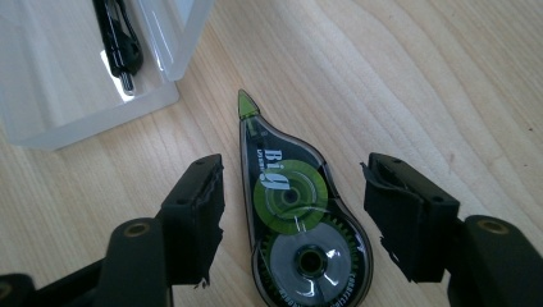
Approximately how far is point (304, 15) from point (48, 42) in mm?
134

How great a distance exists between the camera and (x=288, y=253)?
0.361 ft

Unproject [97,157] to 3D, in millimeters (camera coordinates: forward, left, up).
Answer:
(134, 84, -2)

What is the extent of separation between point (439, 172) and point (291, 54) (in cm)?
9.0

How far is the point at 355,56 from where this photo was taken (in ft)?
0.453

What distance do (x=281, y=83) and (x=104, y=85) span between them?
89mm

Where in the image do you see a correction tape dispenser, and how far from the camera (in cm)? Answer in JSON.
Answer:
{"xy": [297, 237], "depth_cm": 11.1}

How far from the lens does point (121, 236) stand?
62mm

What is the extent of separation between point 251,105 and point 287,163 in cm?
3.2

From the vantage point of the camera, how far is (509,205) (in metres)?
0.126

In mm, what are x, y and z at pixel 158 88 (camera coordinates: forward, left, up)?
(134, 54, 31)

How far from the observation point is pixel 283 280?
0.109 metres

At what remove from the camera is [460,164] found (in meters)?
0.129

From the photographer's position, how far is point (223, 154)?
0.434 feet

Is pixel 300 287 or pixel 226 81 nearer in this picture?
pixel 300 287

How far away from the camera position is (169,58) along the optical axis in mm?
140

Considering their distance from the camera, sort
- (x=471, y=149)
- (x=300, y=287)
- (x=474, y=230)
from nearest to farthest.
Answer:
(x=474, y=230), (x=300, y=287), (x=471, y=149)

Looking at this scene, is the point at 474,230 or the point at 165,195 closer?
the point at 474,230
